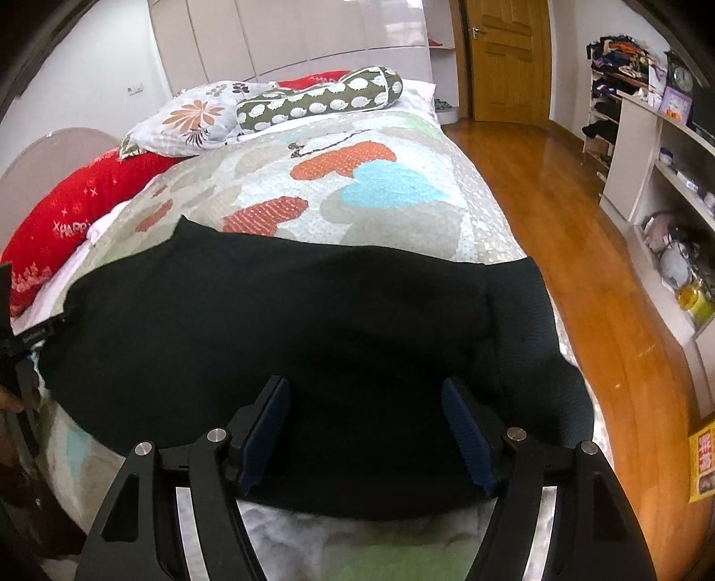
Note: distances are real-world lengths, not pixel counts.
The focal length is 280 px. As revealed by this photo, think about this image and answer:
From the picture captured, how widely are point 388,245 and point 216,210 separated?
0.213 m

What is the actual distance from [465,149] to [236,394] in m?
1.901

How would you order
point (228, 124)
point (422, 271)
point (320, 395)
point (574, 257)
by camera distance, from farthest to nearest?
point (574, 257), point (228, 124), point (422, 271), point (320, 395)

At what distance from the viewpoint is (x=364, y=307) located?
135mm

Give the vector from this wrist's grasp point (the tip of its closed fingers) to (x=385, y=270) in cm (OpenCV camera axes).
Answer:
(1.0, -5.7, 1.7)

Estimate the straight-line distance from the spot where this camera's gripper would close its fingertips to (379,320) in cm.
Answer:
3.1

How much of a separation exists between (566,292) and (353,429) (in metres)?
0.940

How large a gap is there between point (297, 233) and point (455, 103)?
2579mm

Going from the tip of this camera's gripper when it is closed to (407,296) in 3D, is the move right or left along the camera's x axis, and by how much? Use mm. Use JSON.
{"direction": "right", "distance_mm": 21}

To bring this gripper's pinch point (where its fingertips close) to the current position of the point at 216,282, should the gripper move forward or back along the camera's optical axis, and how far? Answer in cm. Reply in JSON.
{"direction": "forward", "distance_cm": 4.2}

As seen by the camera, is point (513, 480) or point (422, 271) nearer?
point (513, 480)

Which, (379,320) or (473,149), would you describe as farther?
(473,149)

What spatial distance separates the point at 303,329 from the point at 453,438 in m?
0.086

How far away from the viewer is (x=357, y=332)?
12.6 cm

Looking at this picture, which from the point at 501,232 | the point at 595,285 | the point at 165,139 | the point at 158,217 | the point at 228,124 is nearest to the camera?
the point at 501,232

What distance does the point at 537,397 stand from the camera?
94 millimetres

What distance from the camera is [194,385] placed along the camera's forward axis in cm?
12.7

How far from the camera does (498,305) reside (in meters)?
0.123

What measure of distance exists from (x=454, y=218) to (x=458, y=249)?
1.57 inches

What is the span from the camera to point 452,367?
0.115 metres

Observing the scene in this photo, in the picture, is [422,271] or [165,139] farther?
[165,139]

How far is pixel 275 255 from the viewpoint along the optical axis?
17.6cm

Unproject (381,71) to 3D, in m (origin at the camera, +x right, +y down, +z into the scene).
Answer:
(0.037, -0.509, 0.431)

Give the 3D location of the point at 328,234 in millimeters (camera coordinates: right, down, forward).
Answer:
(-27, -55, 201)

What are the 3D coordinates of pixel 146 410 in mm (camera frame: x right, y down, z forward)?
(-132, 62, 120)

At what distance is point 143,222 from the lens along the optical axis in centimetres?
34.7

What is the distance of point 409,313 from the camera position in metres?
0.131
